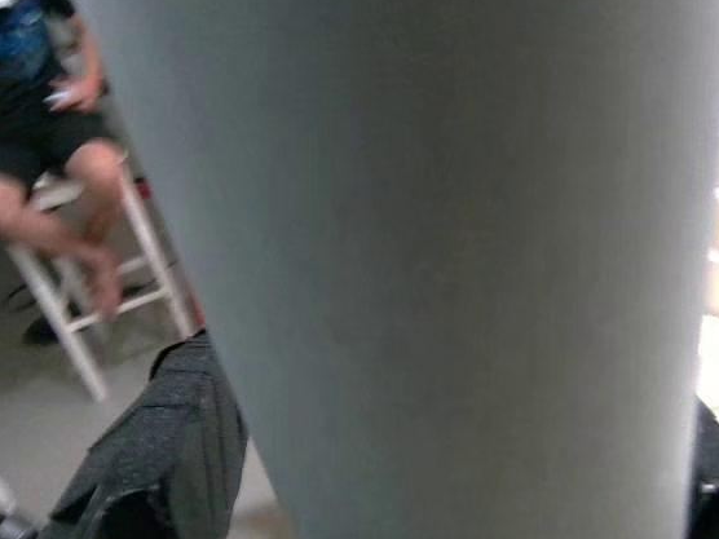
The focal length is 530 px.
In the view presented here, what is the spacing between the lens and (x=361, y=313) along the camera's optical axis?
0.046 m

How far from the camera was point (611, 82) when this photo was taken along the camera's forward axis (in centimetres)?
3.8

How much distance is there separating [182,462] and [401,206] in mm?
43

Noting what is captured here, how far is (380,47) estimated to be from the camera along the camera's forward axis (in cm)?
3.7

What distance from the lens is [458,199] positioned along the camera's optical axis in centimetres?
4.1

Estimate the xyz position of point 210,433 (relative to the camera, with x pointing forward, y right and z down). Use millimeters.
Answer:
(69, -20, 22)

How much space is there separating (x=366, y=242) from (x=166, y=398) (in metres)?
0.042

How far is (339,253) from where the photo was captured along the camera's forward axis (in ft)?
0.143

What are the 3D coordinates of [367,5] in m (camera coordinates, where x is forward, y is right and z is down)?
(0.036, 0.001, -0.018)

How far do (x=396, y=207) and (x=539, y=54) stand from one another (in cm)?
1.5

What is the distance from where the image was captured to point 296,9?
37 mm

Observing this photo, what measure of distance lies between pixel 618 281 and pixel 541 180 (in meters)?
0.012

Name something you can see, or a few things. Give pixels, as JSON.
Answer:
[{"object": "white stool", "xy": [80, 295]}]

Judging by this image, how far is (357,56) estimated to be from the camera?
38 mm

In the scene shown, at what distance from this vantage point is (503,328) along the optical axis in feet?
0.149
